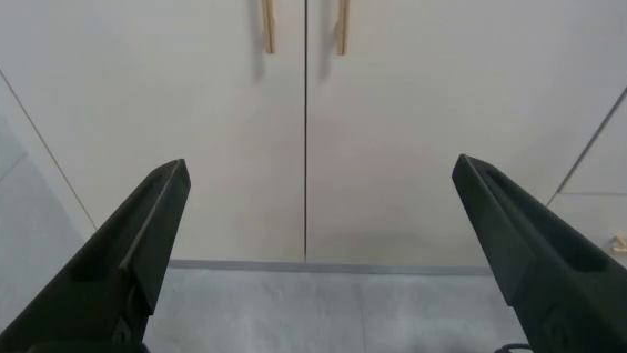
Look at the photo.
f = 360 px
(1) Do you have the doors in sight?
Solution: yes
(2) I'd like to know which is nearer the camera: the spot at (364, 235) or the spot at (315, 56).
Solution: the spot at (315, 56)
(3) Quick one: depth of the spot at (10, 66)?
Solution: 0.421 m
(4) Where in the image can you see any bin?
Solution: not visible
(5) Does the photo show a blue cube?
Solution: no
